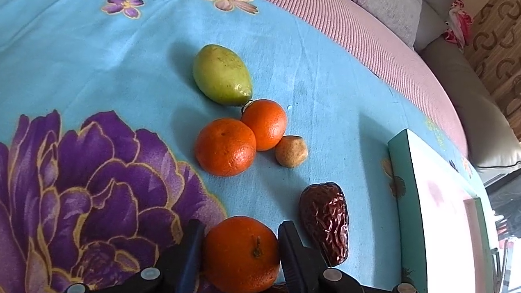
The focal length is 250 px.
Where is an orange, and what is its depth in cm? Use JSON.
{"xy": [239, 250], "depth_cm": 10.6}
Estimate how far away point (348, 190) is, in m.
0.195
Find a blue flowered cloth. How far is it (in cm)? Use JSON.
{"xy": [57, 111], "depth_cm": 12.1}
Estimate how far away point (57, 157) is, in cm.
11.1
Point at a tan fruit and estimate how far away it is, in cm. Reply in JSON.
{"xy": [291, 151], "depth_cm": 16.9}
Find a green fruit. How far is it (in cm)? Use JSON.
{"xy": [221, 74], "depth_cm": 16.6}
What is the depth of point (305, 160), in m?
0.191
